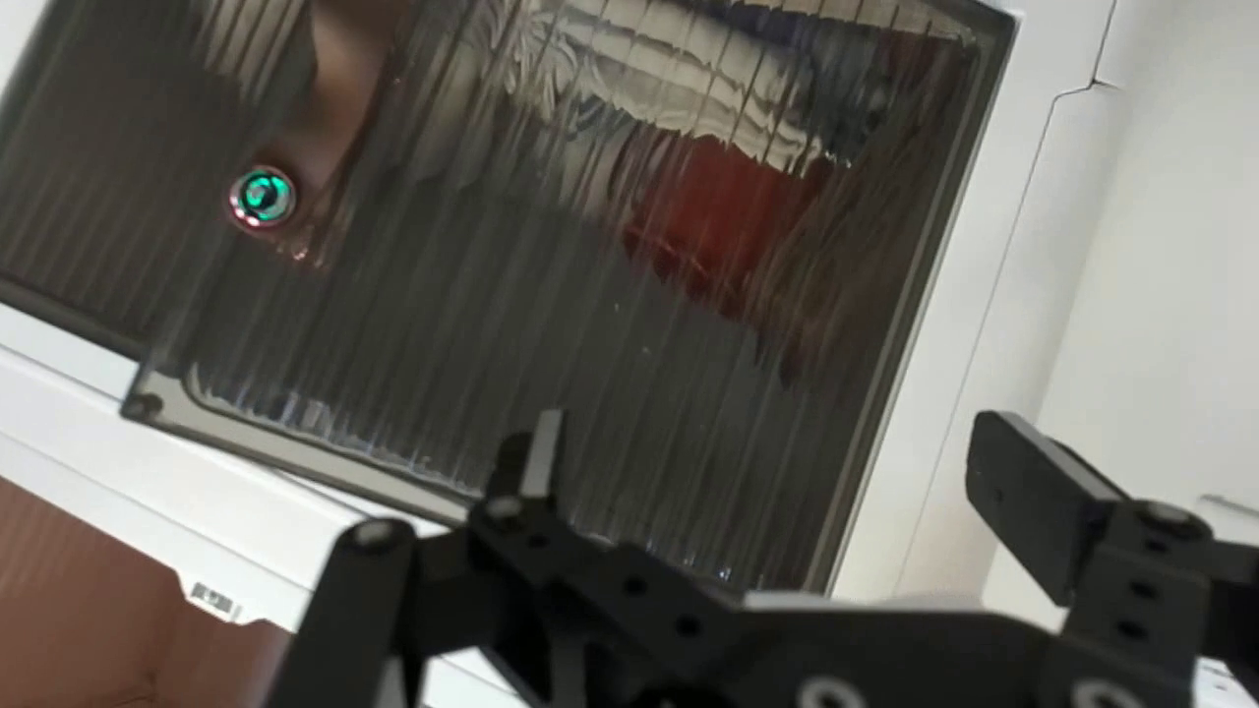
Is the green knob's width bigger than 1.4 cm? Yep
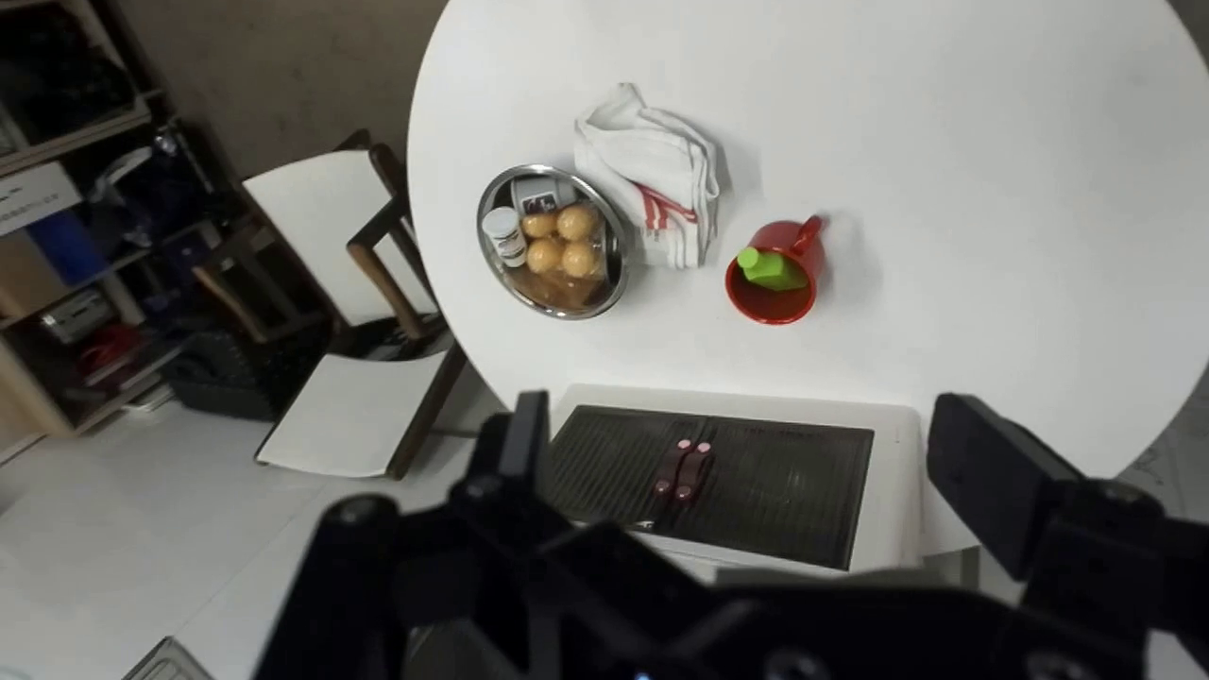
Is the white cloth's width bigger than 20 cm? Nope
